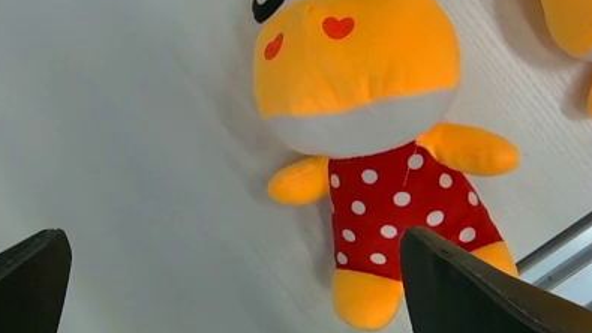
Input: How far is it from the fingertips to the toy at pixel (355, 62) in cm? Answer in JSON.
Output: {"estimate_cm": 15.3}
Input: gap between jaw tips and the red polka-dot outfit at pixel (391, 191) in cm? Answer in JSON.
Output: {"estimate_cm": 17.1}
